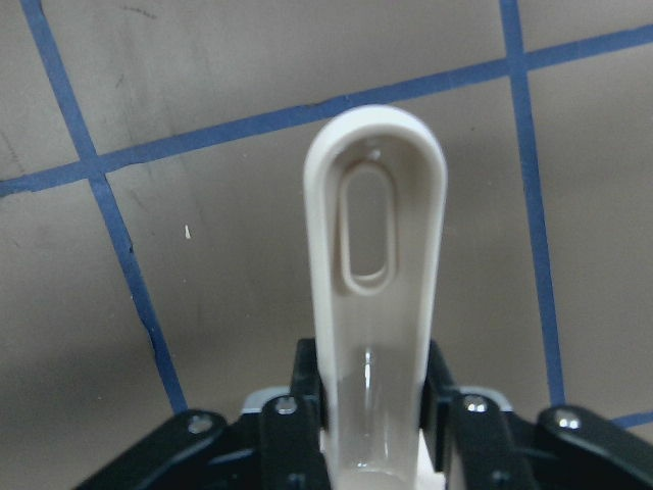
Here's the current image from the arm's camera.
1. what depth is pixel (521, 422) at
(in meters) Round it.
The depth is 0.11 m.
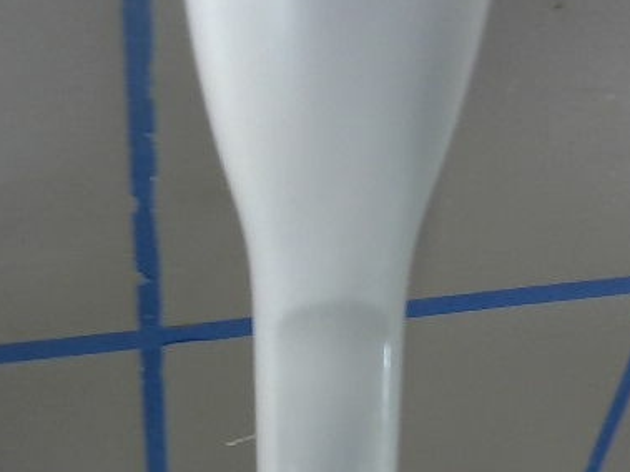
2. what depth is pixel (421, 118) at
(in meters) Round it.
The depth is 0.11 m.
